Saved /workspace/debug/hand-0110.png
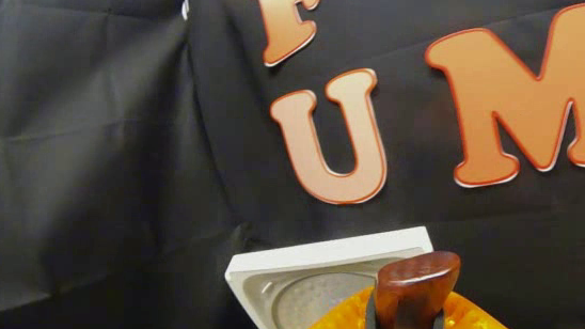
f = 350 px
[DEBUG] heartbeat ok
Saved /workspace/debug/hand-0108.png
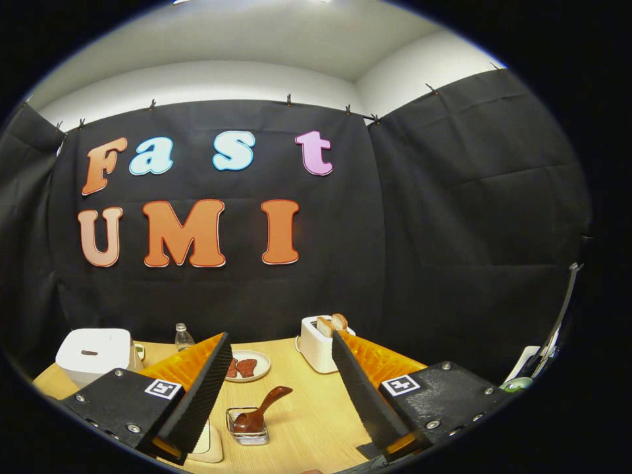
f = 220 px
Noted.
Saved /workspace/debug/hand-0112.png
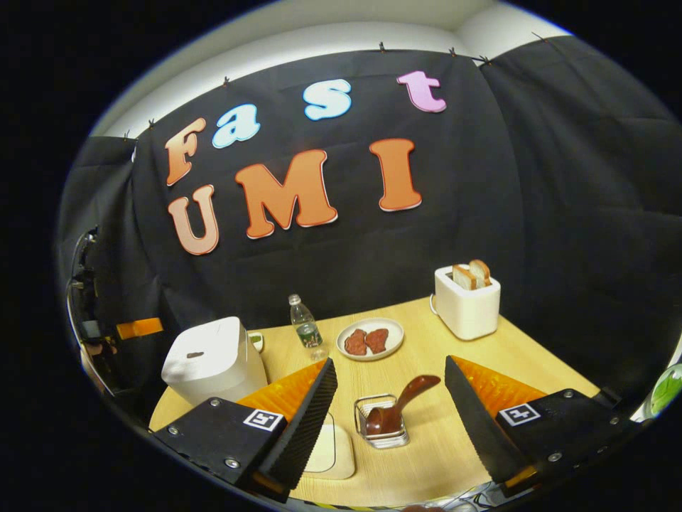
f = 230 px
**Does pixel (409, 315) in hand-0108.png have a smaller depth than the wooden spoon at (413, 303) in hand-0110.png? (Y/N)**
N

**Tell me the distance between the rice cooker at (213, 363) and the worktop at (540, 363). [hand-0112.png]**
67.7 centimeters

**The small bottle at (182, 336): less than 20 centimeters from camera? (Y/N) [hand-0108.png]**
N

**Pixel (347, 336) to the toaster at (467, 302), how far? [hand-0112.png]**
37.9 centimeters

